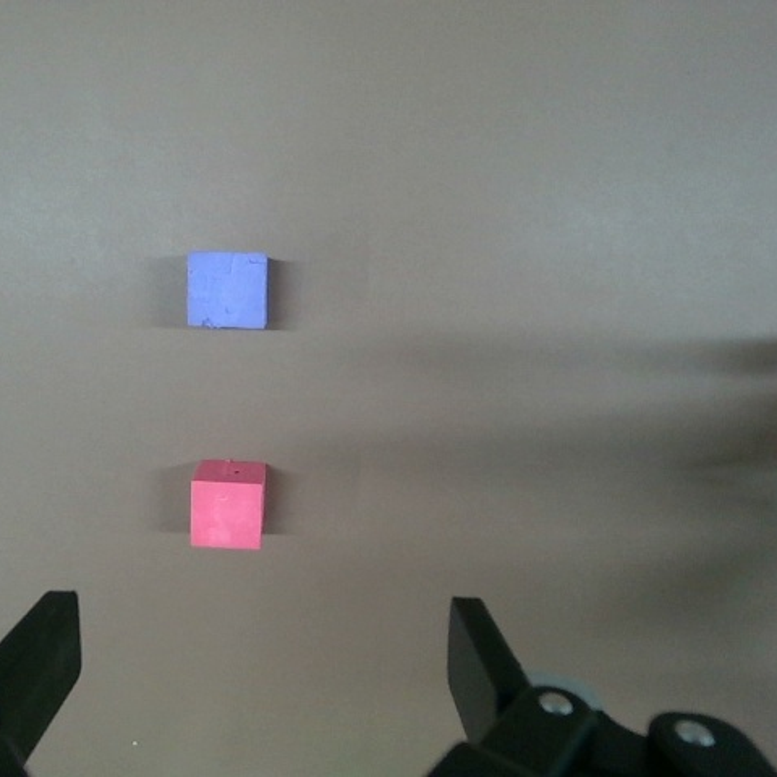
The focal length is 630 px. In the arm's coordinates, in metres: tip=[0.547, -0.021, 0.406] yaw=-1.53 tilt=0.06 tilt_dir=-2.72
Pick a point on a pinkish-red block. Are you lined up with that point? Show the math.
Pinkish-red block: pixel (229, 486)
Spot straight below the gripper: (283, 399)
Offset right in the picture ~ -0.047 m
Offset up in the picture ~ -0.064 m
Picture right, in the arm's axes = (cos(yaw), sin(yaw)) = (cos(-1.53), sin(-1.53)) = (0.041, -0.999)
Picture up, in the arm's axes = (-sin(yaw), cos(yaw)) = (0.999, 0.041)
Move = offset right * picture right + offset up * picture up = -0.047 * (0.041, -0.999) + (-0.064) * (0.999, 0.041) = (-0.066, 0.044) m
Target = tip + move = (0.547, -0.021) + (-0.066, 0.044) = (0.481, 0.023) m
Distance to move = sqrt((-0.066)**2 + 0.044**2) = 0.079 m
Lined up (within 0.02 m)? 0.079 >= 0.02, so no
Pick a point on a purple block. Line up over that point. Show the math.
Purple block: pixel (225, 282)
Spot straight below the gripper: (283, 399)
Offset right in the picture ~ -0.043 m
Offset up in the picture ~ 0.104 m
Picture right, in the arm's axes = (cos(yaw), sin(yaw)) = (cos(-1.53), sin(-1.53)) = (0.041, -0.999)
Picture up, in the arm's axes = (-sin(yaw), cos(yaw)) = (0.999, 0.041)
Move = offset right * picture right + offset up * picture up = -0.043 * (0.041, -0.999) + 0.104 * (0.999, 0.041) = (0.102, 0.047) m
Target = tip + move = (0.547, -0.021) + (0.102, 0.047) = (0.649, 0.026) m
Distance to move = sqrt(0.102**2 + 0.047**2) = 0.112 m
Already lined up (within 0.02 m)? 0.112 >= 0.02, so no
